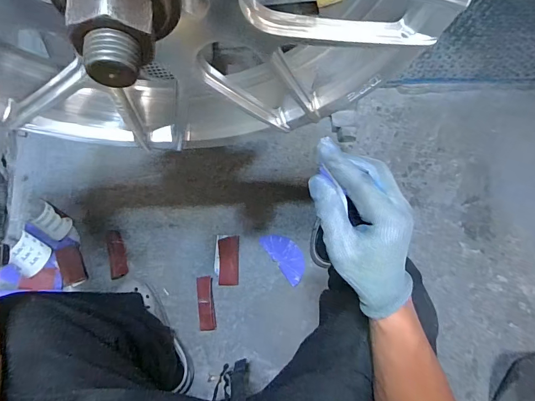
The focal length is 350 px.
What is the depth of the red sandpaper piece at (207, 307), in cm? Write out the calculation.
Edges: (203, 276), (208, 331)
Real span ≈ 13.4 cm
Span in the image = √((208 - 203)² + (331 - 276)²) = 55 px
Distance from the camera = focal length · real span / span in the image = 350 · 13.4 / 55 = 85.3 cm
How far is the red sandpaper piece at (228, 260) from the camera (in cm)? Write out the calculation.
Edges: (228, 236), (228, 286)
Real span ≈ 12.4 cm
Span in the image = 286 - 236 = 50 px
Distance from the camera = focal length · real span / span in the image = 350 · 12.4 / 50 = 86.8 cm
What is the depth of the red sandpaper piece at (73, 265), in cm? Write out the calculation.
Edges: (66, 246), (77, 285)
Real span ≈ 10.0 cm
Span in the image = √((77 - 66)² + (285 - 246)²) = 41 px
Distance from the camera = focal length · real span / span in the image = 350 · 10.0 / 41 = 85.4 cm
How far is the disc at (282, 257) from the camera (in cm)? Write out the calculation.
Edges: (263, 236), (298, 283)
Real span ≈ 15.1 cm
Span in the image = √((298 - 263)² + (283 - 236)²) = 59 px
Distance from the camera = focal length · real span / span in the image = 350 · 15.1 / 59 = 89.6 cm
